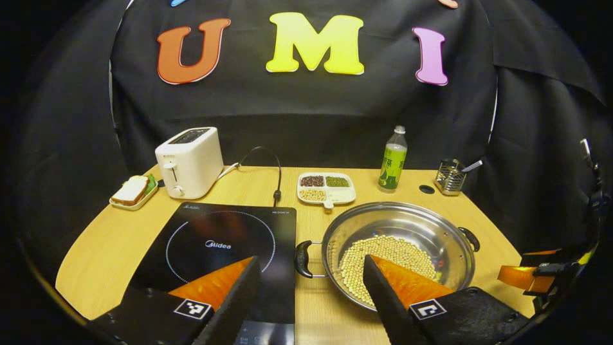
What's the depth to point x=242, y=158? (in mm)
Around 674 mm.

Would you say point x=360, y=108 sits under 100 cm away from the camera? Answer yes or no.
yes

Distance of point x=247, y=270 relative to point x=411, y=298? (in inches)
Estimated: 4.1 in.

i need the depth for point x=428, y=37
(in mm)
I'd estimate 515 mm.

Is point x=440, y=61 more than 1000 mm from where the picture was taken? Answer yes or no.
no

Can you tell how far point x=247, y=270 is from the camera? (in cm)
Approximately 12.1 cm.

